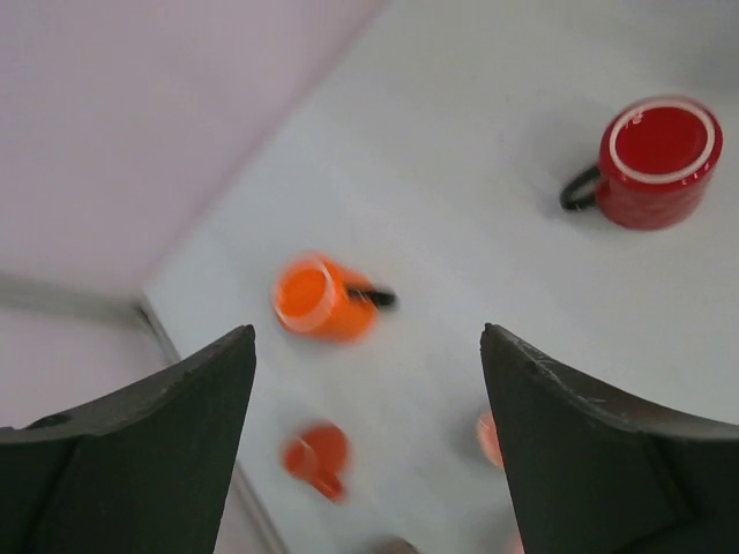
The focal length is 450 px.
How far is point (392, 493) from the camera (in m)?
0.447
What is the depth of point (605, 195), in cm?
39.4
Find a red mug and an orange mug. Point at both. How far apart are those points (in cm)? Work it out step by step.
Red mug: at (661, 147), depth ≈ 34.1 cm
Orange mug: at (316, 456), depth ≈ 44.1 cm
Offset across the image ≈ 38.9 cm
Depth offset = 44.1 - 34.1 = 10.0 cm
Straight-line distance = sqrt(offset across the image^2 + depth offset^2) = sqrt(38.9^2 + 10.0^2) = 40.2 cm
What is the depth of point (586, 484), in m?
0.076
